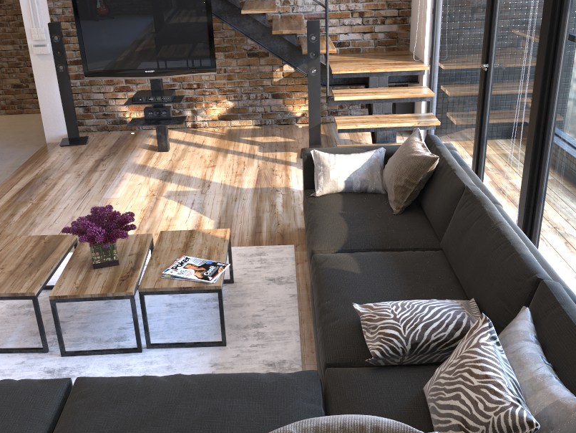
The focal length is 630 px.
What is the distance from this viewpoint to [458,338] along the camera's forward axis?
2.38m

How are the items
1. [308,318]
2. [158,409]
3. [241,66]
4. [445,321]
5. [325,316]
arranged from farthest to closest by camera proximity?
1. [241,66]
2. [308,318]
3. [325,316]
4. [445,321]
5. [158,409]

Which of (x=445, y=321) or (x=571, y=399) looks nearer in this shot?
(x=571, y=399)

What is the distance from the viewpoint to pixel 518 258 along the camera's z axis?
252 centimetres

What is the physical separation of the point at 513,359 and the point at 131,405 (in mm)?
1298

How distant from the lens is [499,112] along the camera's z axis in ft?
13.8

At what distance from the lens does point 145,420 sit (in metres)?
2.15

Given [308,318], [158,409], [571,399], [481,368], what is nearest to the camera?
[571,399]

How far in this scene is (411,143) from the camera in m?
3.82

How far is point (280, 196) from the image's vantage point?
501cm

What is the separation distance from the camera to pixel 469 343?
206 cm

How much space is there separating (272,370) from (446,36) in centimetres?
359

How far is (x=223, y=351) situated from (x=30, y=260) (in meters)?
1.15

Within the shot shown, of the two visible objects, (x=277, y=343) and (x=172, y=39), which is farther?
(x=172, y=39)

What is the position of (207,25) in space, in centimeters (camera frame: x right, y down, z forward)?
(-71, -167, 554)

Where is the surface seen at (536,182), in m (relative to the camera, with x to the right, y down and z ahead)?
(1.39, -0.19, 3.59)

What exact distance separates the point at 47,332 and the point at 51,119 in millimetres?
4075

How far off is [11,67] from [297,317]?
21.9ft

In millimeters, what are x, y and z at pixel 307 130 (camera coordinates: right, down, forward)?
(202, -907, 6678)

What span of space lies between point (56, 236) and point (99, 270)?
559mm

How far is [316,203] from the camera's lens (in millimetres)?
3888

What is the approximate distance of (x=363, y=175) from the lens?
13.0 feet

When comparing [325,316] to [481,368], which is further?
[325,316]
